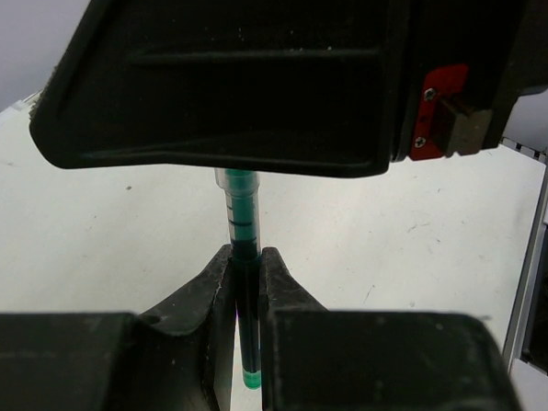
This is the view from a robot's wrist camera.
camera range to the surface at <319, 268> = 0.432 meters
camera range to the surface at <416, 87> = 0.065 meters
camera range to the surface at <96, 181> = 0.461 meters
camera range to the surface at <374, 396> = 0.030 meters
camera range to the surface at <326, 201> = 0.484 meters
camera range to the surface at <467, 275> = 0.448 meters
